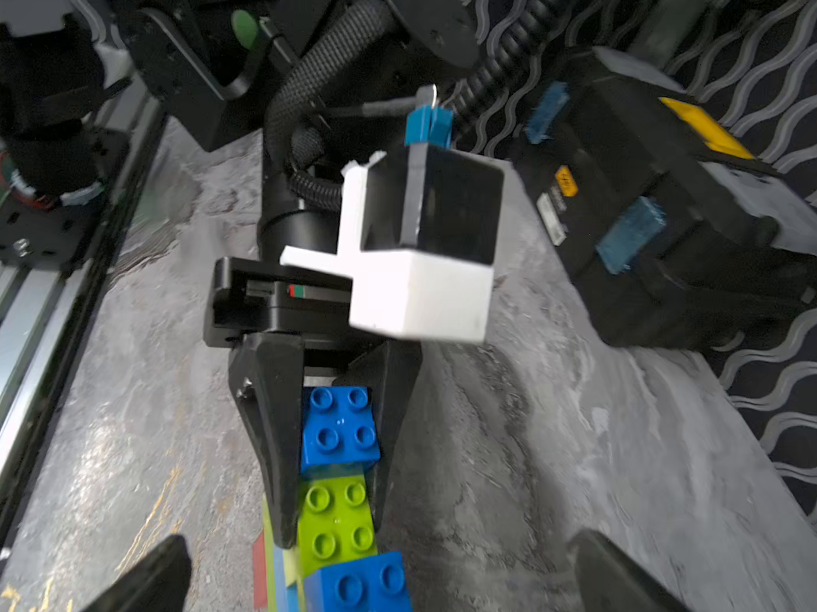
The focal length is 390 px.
how far left or right do the fingers have to go to be in line with the wide lime green brick
About 2.3 cm to the left.

Along the gripper's forward direction, how far do the fingertips have left to the wide lime green brick?
4.5 cm in the pointing direction.

